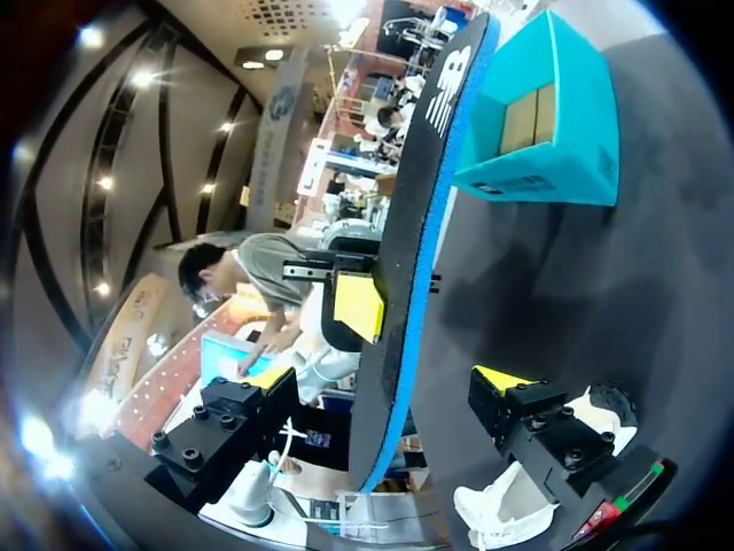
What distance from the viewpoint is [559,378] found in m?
0.244

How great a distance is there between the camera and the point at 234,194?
18.877ft

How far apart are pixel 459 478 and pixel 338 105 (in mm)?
6923

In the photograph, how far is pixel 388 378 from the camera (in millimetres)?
95

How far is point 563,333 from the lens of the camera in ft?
0.852

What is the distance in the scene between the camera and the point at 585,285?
0.237m

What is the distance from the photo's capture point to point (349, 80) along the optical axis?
14.915 ft

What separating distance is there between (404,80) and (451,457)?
5.039 metres

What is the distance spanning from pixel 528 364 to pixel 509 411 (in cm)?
31.2

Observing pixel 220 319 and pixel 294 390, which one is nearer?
pixel 294 390

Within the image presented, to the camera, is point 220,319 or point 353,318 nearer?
point 353,318

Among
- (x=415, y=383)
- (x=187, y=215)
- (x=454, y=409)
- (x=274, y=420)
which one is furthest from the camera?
(x=187, y=215)

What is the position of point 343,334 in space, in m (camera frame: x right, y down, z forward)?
(-0.039, 0.051, 0.229)

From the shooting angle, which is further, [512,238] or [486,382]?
[512,238]

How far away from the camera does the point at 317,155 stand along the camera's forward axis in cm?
561.8

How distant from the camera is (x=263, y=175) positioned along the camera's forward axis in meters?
5.599

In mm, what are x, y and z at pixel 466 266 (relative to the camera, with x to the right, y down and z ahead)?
(211, -40, 593)

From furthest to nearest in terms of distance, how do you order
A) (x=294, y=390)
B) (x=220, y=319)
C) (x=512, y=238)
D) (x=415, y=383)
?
(x=220, y=319)
(x=415, y=383)
(x=512, y=238)
(x=294, y=390)

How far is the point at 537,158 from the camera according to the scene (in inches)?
8.30

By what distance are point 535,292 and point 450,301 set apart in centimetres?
31.1

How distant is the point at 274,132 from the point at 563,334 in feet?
22.663

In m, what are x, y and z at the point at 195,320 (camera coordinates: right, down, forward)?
(-3.780, 0.771, 3.721)

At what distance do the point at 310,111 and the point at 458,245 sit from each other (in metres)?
6.683
